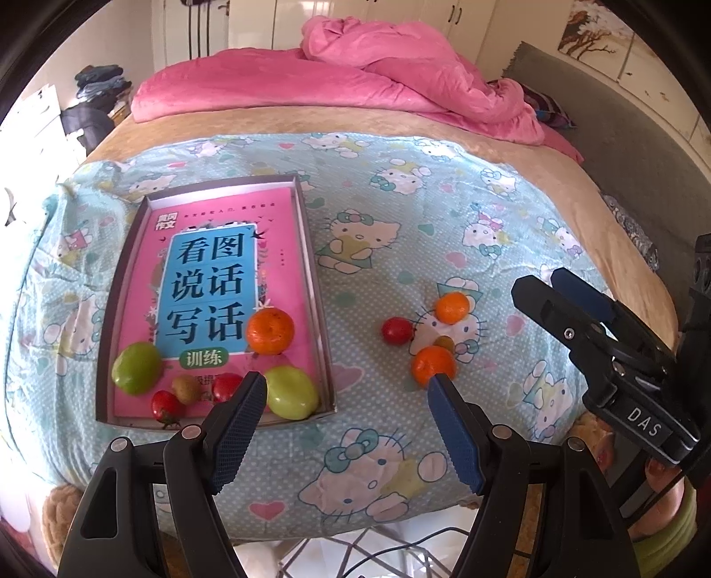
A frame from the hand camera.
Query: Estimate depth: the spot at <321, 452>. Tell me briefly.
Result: Approximately 0.208 metres.
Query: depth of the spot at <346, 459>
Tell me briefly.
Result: About 0.208 metres.
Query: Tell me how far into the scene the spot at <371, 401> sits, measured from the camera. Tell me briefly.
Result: Roughly 0.240 metres from the viewpoint.
